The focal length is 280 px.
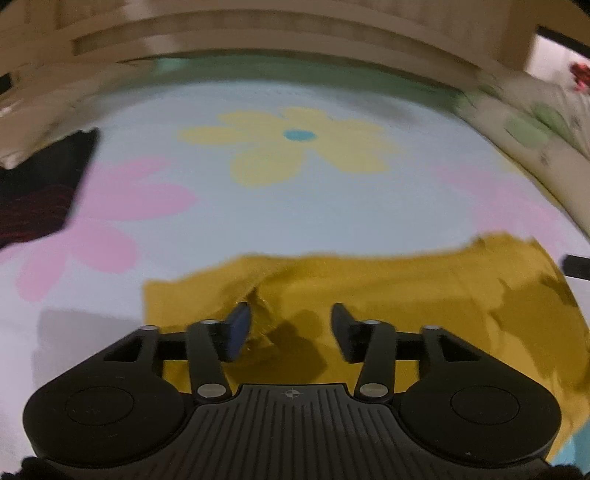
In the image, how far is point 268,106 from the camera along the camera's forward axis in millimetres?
454

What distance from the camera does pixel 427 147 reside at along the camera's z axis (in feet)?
1.390

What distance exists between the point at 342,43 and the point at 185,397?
1.010 m

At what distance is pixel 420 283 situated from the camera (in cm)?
20.3

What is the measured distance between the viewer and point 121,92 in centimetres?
51.0

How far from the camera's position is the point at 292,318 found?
17.7cm

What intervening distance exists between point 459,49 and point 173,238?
1204 mm

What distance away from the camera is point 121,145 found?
0.328 metres

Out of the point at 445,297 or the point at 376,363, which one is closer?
the point at 376,363

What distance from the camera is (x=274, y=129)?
1.277ft

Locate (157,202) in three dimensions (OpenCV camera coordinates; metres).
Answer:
(-0.137, -0.048, 0.254)

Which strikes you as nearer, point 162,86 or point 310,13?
point 162,86

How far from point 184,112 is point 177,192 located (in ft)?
0.799

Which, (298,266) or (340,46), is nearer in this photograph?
(298,266)

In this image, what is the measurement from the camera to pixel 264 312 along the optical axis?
0.177 meters

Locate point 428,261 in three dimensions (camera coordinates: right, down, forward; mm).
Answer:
(121, 11, 228)

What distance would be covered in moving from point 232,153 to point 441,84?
994mm
